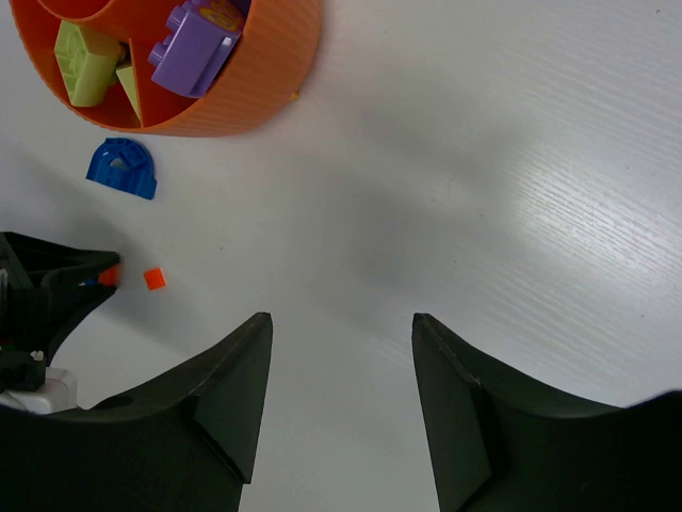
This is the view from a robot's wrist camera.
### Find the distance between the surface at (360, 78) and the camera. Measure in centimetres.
It's 26.0 centimetres away.

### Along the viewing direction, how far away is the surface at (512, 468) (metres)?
Somewhere near 0.061 metres.

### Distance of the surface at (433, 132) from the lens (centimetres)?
25.3 centimetres or so.

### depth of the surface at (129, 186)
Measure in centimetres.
31.9 centimetres, roughly.

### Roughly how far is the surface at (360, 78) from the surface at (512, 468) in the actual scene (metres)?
I'd say 0.246 metres.

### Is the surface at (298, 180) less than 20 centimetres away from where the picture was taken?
no

